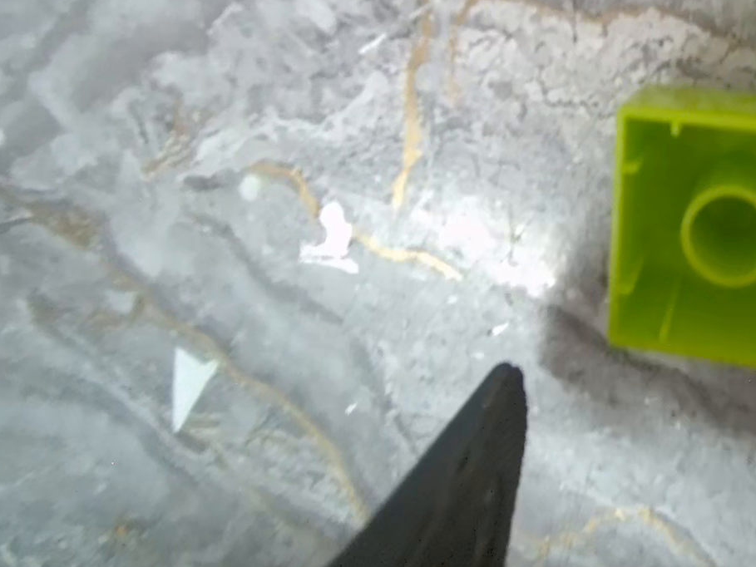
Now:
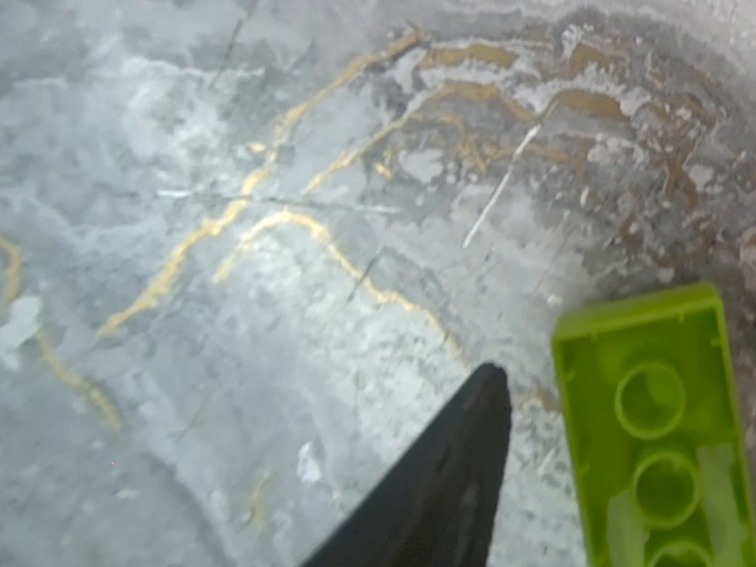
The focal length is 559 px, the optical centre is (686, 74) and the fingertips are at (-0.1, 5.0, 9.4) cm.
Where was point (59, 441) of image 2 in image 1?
[423, 312]
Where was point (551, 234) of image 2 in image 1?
out of view
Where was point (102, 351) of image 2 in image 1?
[406, 218]
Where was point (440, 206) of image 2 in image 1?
out of view
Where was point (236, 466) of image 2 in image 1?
[571, 259]
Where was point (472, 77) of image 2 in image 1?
out of view
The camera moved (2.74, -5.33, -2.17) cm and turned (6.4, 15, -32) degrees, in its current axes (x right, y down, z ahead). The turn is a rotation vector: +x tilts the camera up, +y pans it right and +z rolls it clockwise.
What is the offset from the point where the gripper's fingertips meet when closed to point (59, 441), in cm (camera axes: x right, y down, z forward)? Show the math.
Same point in image 1: (423, 312)
Lens distortion: small
Corrected for the turn = (423, 312) rotated by (-6.4, -15, 32) degrees = (63, 174)
Parallax in y = 174 - 441 = -267 px
Pixels from centre = 174 - 74 = 100 px
Depth = (focal length * move down - pixels from centre * move ahead) / parallax = (559 * (-5.33) - 100 * (-2.17)) / (-267) = (-2979.47 - (-217)) / (-267) = -2762.47 / (-267) = 10.3 cm
Right of the camera ~ -11.6 cm
Down from the camera ~ 6.4 cm
Offset = (right, down, depth) - fingertips = (-11.6, 6.4, 10.3) - (-0.1, 5.0, 9.4) = (-11.5, 1.4, 0.9) cm
Between the fingers? no
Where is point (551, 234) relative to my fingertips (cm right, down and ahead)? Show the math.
Same point in image 1: out of view, so can't triangulate
Estimated depth ~ 11.4 cm
Right of the camera ~ -2.7 cm
Down from the camera ~ 3.1 cm
Offset = (right, down, depth) - fingertips = (-2.7, 3.1, 11.4) - (-0.1, 5.0, 9.4) = (-2.6, -1.9, 2.0) cm
Between the fingers? no
